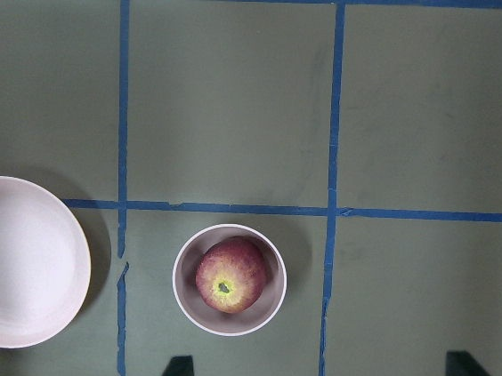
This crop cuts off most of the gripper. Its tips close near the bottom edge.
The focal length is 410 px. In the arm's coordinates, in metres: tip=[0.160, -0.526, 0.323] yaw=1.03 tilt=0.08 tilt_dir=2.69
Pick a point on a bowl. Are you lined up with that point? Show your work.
Bowl: at (216, 322)
Going straight down, the gripper lands at: (302, 258)
Offset right in the picture: about -0.095 m
Offset up in the picture: about -0.064 m
Picture right, in the arm's axes = (cos(yaw), sin(yaw)) = (cos(1.03), sin(1.03)) = (0.515, 0.857)
Picture up, in the arm's axes = (-sin(yaw), cos(yaw)) = (-0.857, 0.515)
Move = offset right * picture right + offset up * picture up = -0.095 * (0.515, 0.857) + (-0.064) * (-0.857, 0.515) = (0.006, -0.114) m
New position = tip + move = (0.160, -0.526) + (0.006, -0.114) = (0.166, -0.640) m
Distance to move = sqrt(0.006^2 + (-0.114)^2) = 0.114 m
Lined up (within 0.02 m)? 0.114 >= 0.02, so no
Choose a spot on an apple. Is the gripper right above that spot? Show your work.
Apple: at (232, 270)
Going straight down, the gripper lands at: (302, 258)
Offset right in the picture: about -0.072 m
Offset up in the picture: about -0.003 m
Picture right, in the arm's axes = (cos(yaw), sin(yaw)) = (cos(1.03), sin(1.03)) = (0.515, 0.857)
Picture up, in the arm's axes = (-sin(yaw), cos(yaw)) = (-0.857, 0.515)
Move = offset right * picture right + offset up * picture up = -0.072 * (0.515, 0.857) + (-0.003) * (-0.857, 0.515) = (-0.035, -0.063) m
New position = tip + move = (0.160, -0.526) + (-0.035, -0.063) = (0.125, -0.589) m
Distance to move = sqrt((-0.035)^2 + (-0.063)^2) = 0.072 m
Lined up (within 0.02 m)? 0.072 >= 0.02, so no
